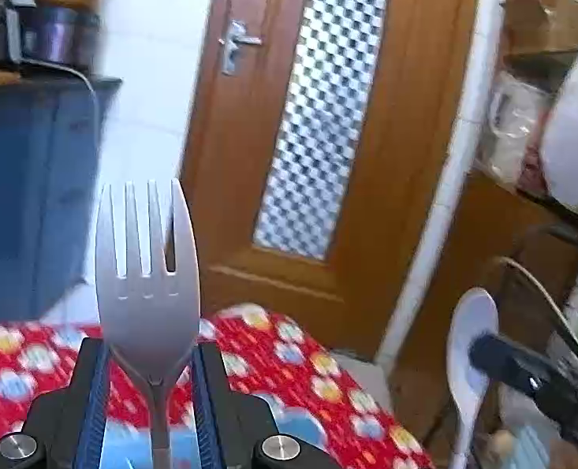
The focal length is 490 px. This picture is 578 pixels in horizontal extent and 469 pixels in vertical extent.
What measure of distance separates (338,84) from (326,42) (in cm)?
14.2

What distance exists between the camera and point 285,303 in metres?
1.74

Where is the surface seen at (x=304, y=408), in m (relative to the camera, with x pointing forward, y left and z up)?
(0.489, -0.023, -0.180)

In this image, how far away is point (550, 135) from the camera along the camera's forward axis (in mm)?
753

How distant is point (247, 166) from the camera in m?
1.59

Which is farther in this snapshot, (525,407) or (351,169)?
(351,169)

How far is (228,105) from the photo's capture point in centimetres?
152.6

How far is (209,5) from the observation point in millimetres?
1438

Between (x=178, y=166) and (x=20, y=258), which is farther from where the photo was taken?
(x=178, y=166)

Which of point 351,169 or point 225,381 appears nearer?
point 225,381

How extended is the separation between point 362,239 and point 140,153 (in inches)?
32.01

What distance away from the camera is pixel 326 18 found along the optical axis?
4.771 ft

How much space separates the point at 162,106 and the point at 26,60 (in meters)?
0.48

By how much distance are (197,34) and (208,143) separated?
0.36m

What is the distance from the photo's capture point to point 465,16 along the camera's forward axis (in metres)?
1.45

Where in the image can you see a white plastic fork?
[147,287]

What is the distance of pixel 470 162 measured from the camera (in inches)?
59.84

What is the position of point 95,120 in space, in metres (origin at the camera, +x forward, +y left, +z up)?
(1.464, 0.616, 0.374)
